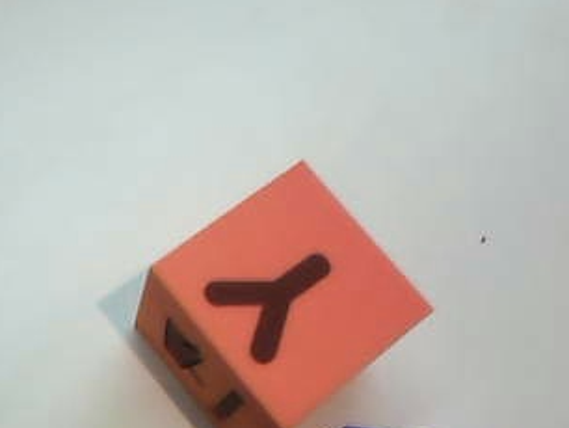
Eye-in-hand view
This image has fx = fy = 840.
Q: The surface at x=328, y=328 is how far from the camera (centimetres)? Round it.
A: 20
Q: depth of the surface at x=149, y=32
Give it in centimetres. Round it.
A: 28
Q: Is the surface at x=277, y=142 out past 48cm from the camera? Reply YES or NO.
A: NO.
